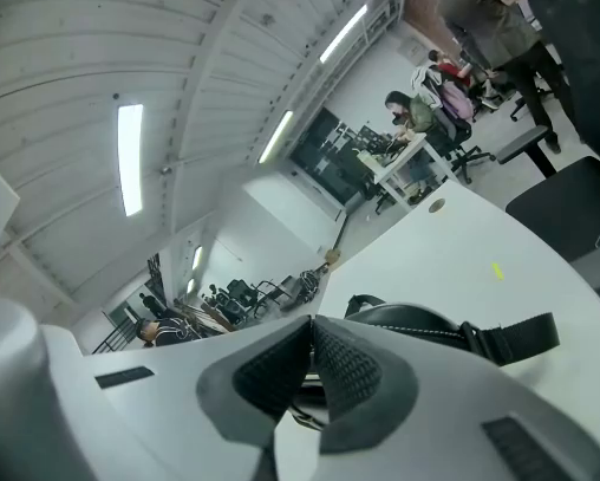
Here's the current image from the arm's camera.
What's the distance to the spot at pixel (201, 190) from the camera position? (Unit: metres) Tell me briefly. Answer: Roughly 3.22 m from the viewpoint.
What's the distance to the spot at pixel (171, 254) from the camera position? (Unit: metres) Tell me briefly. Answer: Roughly 3.58 m from the viewpoint.
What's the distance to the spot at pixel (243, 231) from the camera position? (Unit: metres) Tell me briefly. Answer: Roughly 3.89 m from the viewpoint.
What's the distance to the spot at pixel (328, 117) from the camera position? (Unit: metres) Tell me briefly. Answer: Roughly 3.71 m from the viewpoint.
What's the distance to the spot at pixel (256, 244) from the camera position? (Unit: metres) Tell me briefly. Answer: Roughly 3.94 m from the viewpoint.
